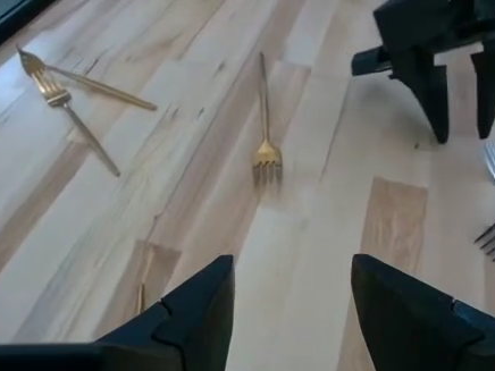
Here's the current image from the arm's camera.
Exchanging the gold utensil at (x=56, y=94) with the gold fork at (x=268, y=157), does the gold fork at (x=268, y=157) travel toward the image's left or right side? left
Suppose the picture is drawn on a screen starting at its bottom row. Which shows up first, the gold fork at (x=268, y=157) or the gold utensil at (x=56, y=94)? the gold fork
Someone facing the camera is told to glance toward the gold utensil at (x=56, y=94). With 12 o'clock straight ahead, should they glance nearer 9 o'clock or 3 o'clock? 3 o'clock
In the camera image, does the gold handle at (x=91, y=137) fail to be on the gripper's right? yes
If crop_x is updated from the gold fork at (x=268, y=157)'s center x to the gold handle at (x=91, y=137)'s center x, does the crop move toward the left or right? left
